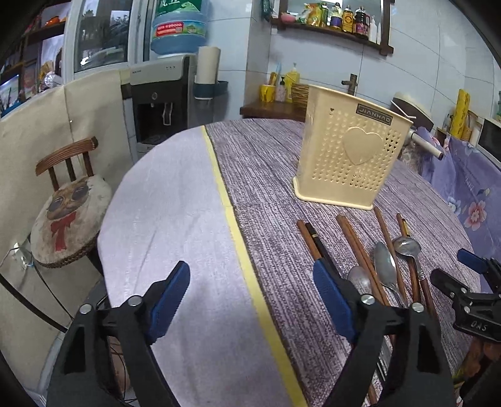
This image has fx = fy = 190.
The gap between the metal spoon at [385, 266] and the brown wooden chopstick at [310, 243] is 6.5 centimeters.
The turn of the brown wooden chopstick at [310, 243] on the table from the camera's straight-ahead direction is 16°.
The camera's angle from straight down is 51°.
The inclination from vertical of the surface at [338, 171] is 4°.
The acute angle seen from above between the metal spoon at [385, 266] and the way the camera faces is 18°.
